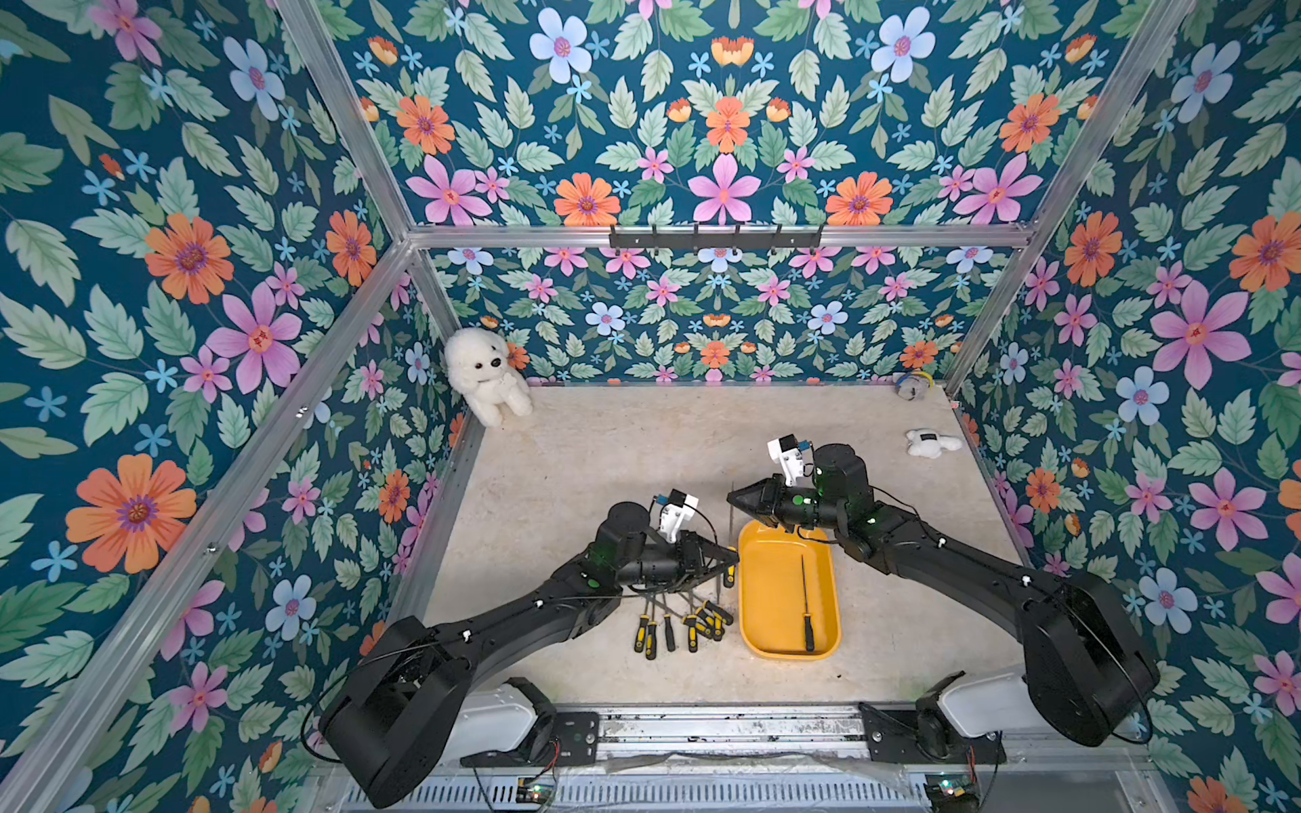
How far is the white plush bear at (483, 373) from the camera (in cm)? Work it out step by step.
Physical size: about 22.7 cm
Endpoints: (462, 328), (504, 418)
Size in the image = sqrt((504 - 462)^2 + (418 - 328)^2) = 99 px
Focal length: about 500 px
Depth = focal length * physical size / size in the image = 500 * 22.7 / 99 = 114.6 cm
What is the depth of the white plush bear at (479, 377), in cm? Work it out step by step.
Physical size: about 12.6 cm
Endpoints: (453, 389), (505, 365)
Size in the image = sqrt((505 - 453)^2 + (389 - 365)^2) = 57 px
Depth = focal length * physical size / size in the image = 500 * 12.6 / 57 = 110.5 cm
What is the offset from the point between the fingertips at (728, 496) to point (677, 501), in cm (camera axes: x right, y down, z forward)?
-8.3, 0.1, -4.6
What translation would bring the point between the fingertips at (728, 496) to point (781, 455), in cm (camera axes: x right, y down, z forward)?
8.2, -6.9, -2.5
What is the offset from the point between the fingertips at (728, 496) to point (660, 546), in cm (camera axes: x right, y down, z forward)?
-10.3, 4.5, -15.3
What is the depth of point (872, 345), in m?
1.182
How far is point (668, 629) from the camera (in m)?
0.853
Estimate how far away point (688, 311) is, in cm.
111.1
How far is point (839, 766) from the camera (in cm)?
72.7
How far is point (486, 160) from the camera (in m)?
0.859
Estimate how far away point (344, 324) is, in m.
0.781
